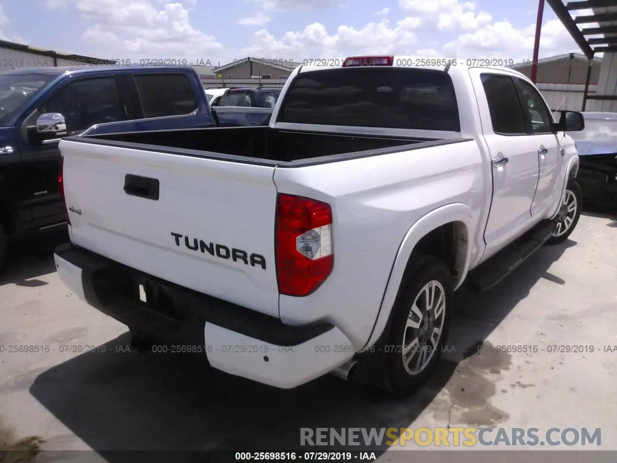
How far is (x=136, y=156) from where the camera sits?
8.25 feet

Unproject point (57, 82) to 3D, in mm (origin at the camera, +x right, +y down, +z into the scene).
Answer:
(-2555, -1514, 5152)

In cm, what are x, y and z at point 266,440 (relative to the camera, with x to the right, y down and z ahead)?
(-22, 111, 269)

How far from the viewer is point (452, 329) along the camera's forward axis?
13.0ft

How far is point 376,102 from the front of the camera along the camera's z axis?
3725mm

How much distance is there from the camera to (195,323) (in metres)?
2.32

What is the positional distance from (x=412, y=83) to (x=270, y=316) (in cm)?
214

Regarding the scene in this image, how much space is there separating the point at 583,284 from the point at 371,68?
3.05m

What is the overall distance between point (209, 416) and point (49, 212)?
3.16 meters

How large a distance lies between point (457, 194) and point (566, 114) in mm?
2520

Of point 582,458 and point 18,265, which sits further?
point 18,265

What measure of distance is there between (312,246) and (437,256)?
144 cm

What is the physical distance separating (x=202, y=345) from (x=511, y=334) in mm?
2632

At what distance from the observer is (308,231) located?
2027 millimetres

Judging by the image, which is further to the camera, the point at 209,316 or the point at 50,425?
the point at 50,425

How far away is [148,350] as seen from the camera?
3.03 metres

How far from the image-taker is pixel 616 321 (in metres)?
4.16

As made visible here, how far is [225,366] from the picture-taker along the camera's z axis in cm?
221

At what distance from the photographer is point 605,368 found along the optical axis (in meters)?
3.46

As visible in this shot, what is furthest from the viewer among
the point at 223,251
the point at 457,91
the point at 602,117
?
the point at 602,117

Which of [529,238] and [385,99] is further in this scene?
[529,238]

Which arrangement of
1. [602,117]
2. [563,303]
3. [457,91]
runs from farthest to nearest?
[602,117]
[563,303]
[457,91]

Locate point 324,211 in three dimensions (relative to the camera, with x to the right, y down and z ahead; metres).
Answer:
(0.06, -0.08, 2.04)
